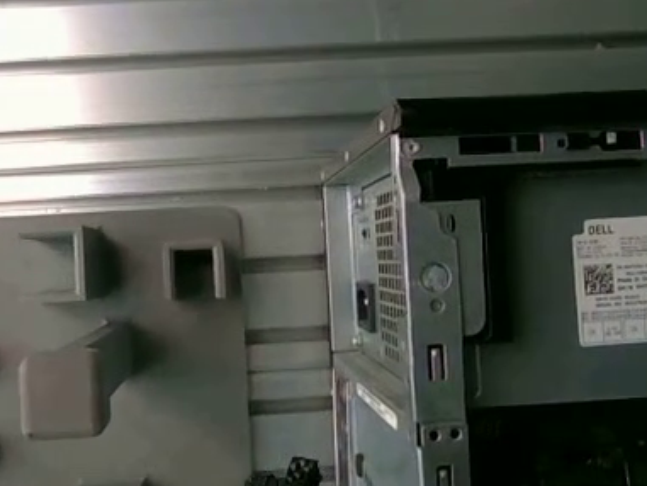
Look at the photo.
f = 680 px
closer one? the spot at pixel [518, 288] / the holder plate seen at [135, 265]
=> The spot at pixel [518, 288] is closest.
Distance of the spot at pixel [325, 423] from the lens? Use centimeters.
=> The camera is 38.3 centimeters from the spot at pixel [325, 423].
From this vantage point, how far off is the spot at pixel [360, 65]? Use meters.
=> 0.392 meters from the camera.
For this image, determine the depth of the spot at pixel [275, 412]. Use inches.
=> About 15.0 inches.
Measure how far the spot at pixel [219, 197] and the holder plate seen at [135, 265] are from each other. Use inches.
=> Around 2.4 inches.
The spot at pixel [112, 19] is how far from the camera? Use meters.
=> 0.373 meters, roughly.
